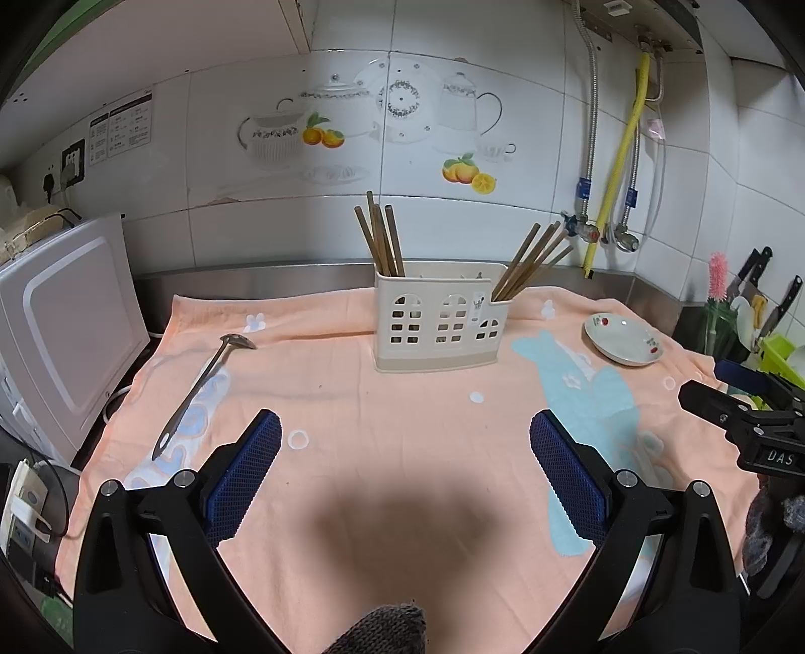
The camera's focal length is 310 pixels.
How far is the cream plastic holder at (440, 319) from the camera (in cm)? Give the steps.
Actual span ≈ 15.5 cm
Edges: (442, 370), (443, 261)
Span in the image = √((443 − 442)² + (370 − 261)²) = 109 px
Distance from the camera = focal length × actual span ÷ span in the image = 310 × 15.5 ÷ 109 = 44.1 cm
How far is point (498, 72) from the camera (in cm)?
37.7
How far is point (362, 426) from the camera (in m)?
0.34
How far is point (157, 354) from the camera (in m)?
0.40
